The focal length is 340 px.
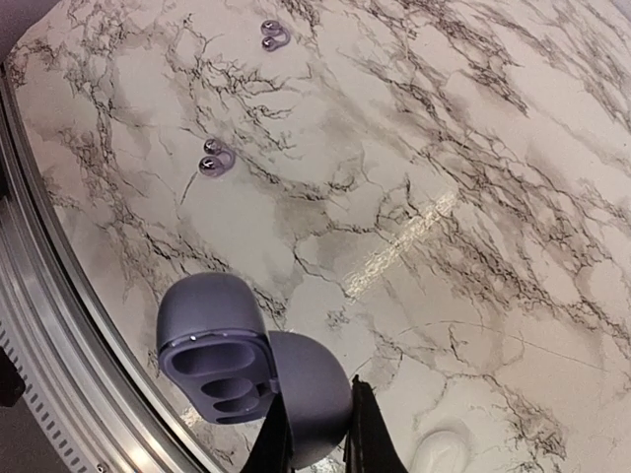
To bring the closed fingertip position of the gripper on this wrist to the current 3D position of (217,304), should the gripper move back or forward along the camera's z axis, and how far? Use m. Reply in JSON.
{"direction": "back", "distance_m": 0.020}

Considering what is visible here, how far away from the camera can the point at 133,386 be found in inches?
9.21

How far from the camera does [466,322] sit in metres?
0.22

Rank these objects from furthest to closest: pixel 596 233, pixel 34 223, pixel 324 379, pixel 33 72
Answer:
pixel 33 72, pixel 34 223, pixel 596 233, pixel 324 379

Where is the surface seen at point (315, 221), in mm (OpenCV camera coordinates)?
(6, -9, 243)

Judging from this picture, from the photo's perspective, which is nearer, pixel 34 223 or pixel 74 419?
pixel 74 419

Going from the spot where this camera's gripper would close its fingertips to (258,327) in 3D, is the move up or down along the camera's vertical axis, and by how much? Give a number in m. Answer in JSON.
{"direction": "up", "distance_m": 0.031}

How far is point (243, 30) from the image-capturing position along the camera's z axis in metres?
0.28

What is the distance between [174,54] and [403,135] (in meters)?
0.23

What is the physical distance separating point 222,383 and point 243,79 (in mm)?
253

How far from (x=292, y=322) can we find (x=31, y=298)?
0.26 metres

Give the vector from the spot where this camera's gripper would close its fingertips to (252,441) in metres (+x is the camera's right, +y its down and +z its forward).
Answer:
(-0.042, 0.104, 0.127)

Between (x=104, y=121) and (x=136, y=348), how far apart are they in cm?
21.0

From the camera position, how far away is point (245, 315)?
74mm

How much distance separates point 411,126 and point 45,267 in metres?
0.35

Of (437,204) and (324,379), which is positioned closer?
(324,379)

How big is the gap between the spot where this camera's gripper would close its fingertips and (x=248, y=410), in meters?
0.02

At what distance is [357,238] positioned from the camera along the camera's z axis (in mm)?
239

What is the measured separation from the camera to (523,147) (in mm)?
240

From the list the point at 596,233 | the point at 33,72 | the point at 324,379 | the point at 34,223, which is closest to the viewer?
the point at 324,379

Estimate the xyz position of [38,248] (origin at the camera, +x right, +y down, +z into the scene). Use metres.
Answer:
(-0.262, 0.014, 0.260)

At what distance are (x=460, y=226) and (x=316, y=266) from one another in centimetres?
11.0

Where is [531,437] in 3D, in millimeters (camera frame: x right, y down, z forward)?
(183, 166, 202)

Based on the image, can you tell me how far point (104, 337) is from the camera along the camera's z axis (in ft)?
0.80

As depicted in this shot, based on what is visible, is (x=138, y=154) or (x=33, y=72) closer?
(x=138, y=154)

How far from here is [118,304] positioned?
24.5 centimetres

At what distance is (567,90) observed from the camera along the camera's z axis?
0.24 m
